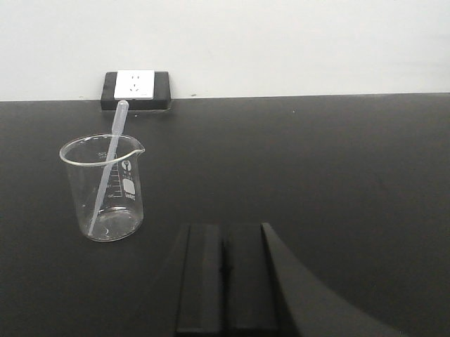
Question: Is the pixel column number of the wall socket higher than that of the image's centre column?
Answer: No.

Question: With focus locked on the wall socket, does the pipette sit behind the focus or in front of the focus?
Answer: In front of the focus.

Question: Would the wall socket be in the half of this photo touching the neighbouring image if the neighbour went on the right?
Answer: No.

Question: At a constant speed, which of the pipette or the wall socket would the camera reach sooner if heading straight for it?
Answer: The pipette.

